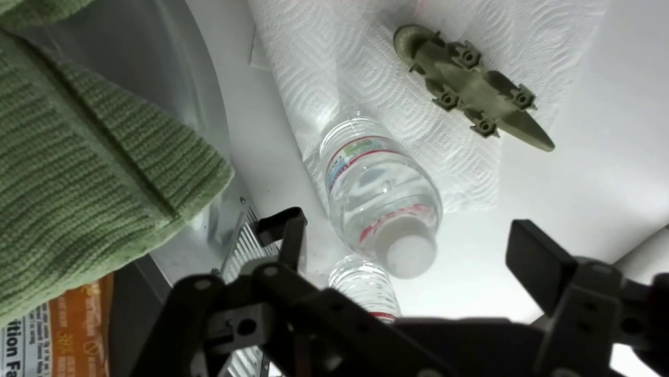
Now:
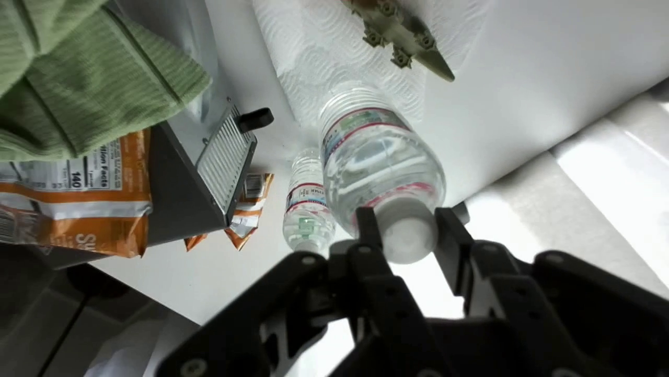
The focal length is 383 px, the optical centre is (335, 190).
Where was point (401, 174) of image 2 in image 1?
moved
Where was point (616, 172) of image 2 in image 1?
out of view
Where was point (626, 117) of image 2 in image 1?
out of view
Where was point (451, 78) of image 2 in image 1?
[550, 147]
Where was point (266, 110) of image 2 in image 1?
[296, 210]
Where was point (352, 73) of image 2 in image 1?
[405, 150]
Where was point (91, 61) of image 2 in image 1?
out of view
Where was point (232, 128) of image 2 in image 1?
[250, 241]
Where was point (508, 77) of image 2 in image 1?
[608, 141]
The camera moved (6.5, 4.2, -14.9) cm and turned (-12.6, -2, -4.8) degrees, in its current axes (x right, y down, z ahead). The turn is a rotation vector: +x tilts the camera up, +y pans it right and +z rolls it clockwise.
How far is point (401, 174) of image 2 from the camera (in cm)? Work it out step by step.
Same point in image 1: it moved, so can't triangulate
Estimated depth ≈ 18.1 cm
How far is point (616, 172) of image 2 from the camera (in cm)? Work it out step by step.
Same point in image 1: out of view, so can't triangulate
Estimated depth ≈ 48.2 cm
